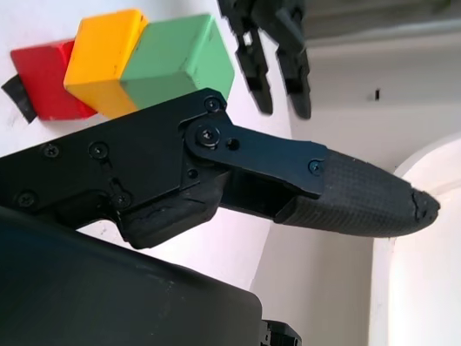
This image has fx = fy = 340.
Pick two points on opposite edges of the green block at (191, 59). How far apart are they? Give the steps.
Real span ≈ 6.7 cm
Edges: (126, 67), (228, 55)
Span in the image = √((228 − 126)² + (67 − 55)²) = 103 px
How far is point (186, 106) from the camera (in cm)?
9.0
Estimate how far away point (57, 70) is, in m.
0.22
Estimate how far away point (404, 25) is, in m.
1.59
